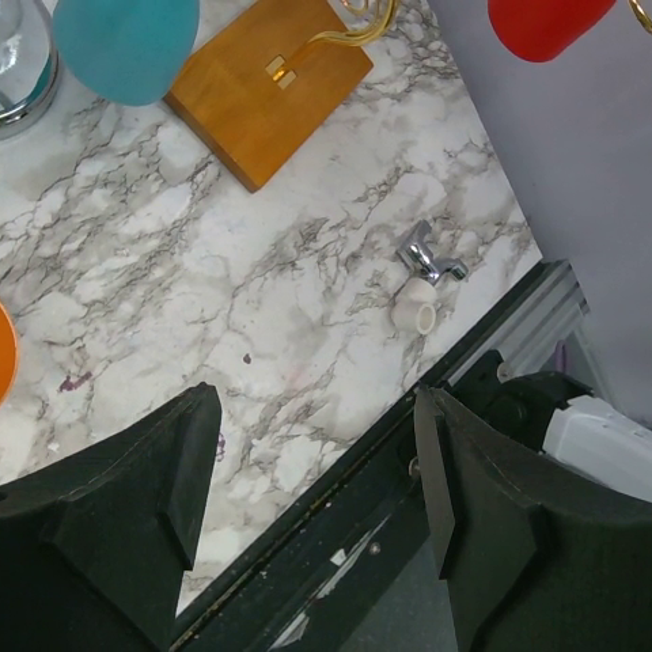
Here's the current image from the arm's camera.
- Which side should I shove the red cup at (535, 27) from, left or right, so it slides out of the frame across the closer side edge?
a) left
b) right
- a)
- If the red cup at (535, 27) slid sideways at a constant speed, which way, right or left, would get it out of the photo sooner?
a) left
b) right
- b)
